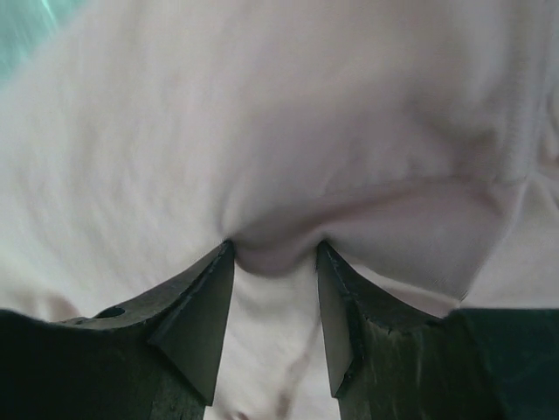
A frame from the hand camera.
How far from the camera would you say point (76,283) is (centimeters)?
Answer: 17.7
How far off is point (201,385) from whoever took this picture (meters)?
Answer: 0.096
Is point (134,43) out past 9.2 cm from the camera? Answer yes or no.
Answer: yes
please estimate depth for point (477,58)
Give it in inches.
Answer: 4.6
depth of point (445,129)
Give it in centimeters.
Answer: 12.8
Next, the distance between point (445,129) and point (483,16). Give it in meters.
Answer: 0.038
